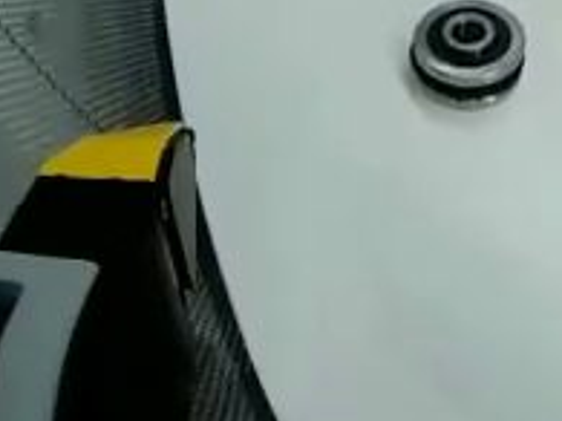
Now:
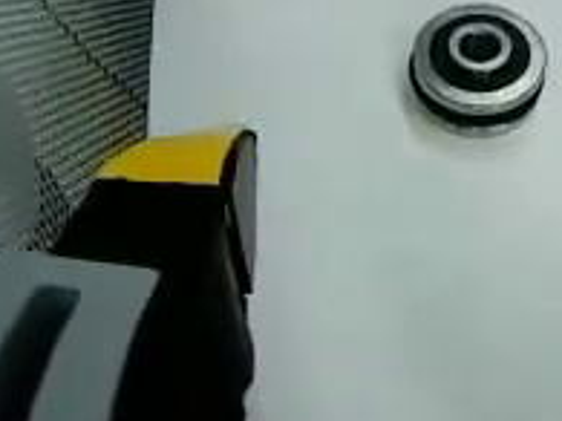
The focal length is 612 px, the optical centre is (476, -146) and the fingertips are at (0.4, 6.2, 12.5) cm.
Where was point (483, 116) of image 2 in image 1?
[478, 88]
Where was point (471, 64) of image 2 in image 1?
[463, 47]
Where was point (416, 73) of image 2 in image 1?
[417, 58]
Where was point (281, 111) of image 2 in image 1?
[299, 106]
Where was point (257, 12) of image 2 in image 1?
[261, 29]
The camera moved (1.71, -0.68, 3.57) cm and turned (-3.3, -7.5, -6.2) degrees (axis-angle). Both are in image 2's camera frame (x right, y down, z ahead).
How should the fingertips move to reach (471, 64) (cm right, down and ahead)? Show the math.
In image 1: (463, 47)
Lens distortion: small
With the camera's turn undone = (463, 47) rotated by (3.3, 7.5, 6.2) degrees = (524, 11)
Shift in x = 524 - 471 = 53 px
Pixels from centre = 524 - 476 = 48 px
Depth = (focal length · move right - pixels from centre · move ahead) / shift = (612 · 1.71 - 48 · 3.57) / 53 = (1046.52 - 171.36) / 53 = 875.16 / 53 = 16.5 cm
Right of the camera ≈ -0.2 cm
Down from the camera ≈ 6.0 cm
Offset = (right, down, depth) - fingertips = (-0.2, 6.0, 16.5) - (0.4, 6.2, 12.5) = (-0.6, -0.2, 4.0) cm
Would closing now pinch that exact spot? no
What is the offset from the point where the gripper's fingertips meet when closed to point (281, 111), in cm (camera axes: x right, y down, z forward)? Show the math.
In image 1: (299, 106)
Lens distortion: large, but it mostly cancels out here
With the camera's turn undone = (299, 106) rotated by (3.3, 7.5, 6.2) degrees = (363, 44)
Shift in x = 363 - 281 = 82 px
Pixels from centre = 363 - 476 = -113 px
Depth = (focal length · move right - pixels from centre · move ahead) / shift = (612 · 1.71 - (-113) · 3.57) / 82 = (1046.52 - (-403.41)) / 82 = 1449.93 / 82 = 17.7 cm
Right of the camera ≈ -6.3 cm
Down from the camera ≈ 8.2 cm
Offset = (right, down, depth) - fingertips = (-6.3, 8.2, 17.7) - (0.4, 6.2, 12.5) = (-6.7, 2.0, 5.2) cm
Would closing now pinch that exact spot? no
